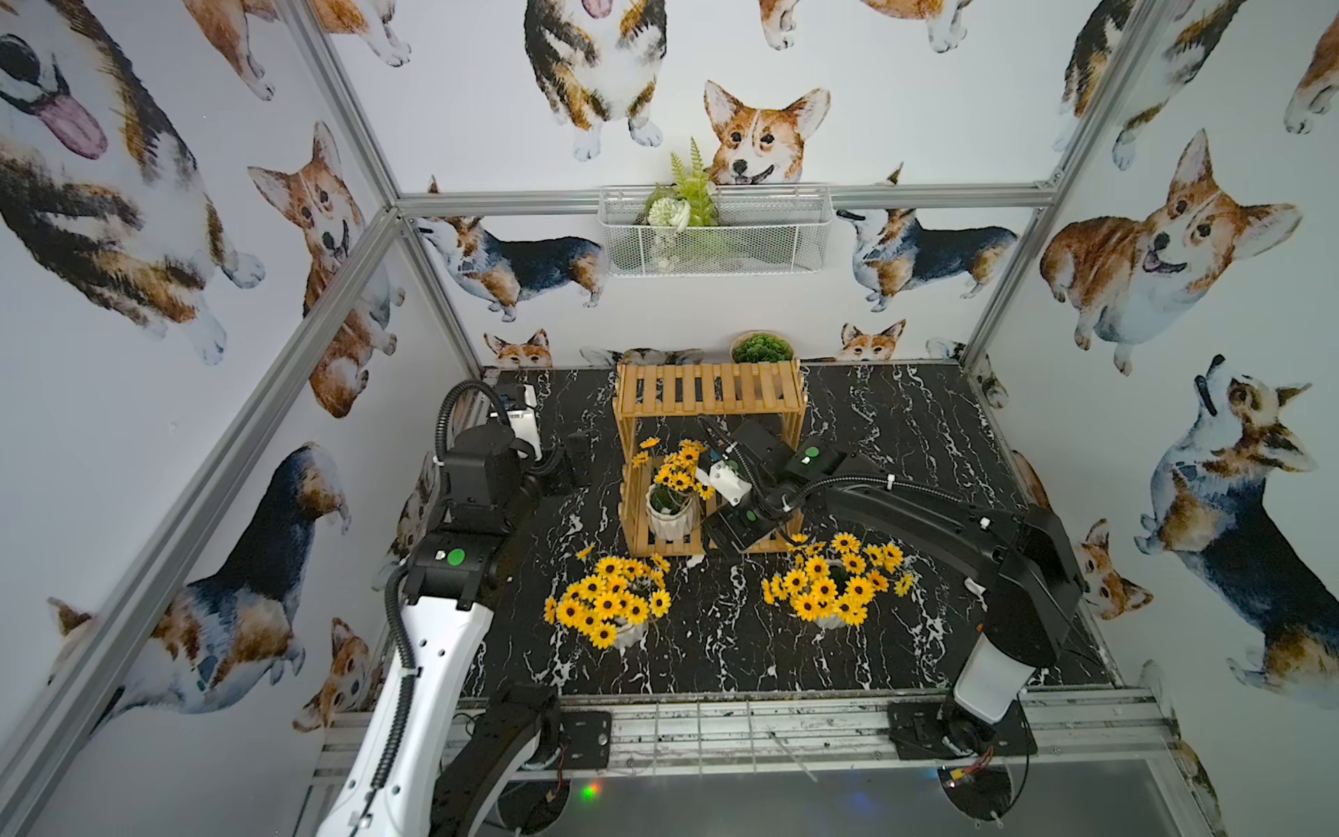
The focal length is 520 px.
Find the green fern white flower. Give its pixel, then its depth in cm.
(682, 204), 83.1 cm
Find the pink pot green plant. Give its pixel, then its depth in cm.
(754, 346), 111.2 cm
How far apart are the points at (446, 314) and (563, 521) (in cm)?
51.6
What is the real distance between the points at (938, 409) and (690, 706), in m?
0.797
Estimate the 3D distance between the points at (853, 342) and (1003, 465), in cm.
41.6
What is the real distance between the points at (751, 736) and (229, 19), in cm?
115.8
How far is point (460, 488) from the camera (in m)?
0.502
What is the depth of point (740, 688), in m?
0.800
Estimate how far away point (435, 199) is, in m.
0.924
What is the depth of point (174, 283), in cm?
54.5
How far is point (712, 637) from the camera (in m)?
0.847
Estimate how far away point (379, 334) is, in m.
0.904
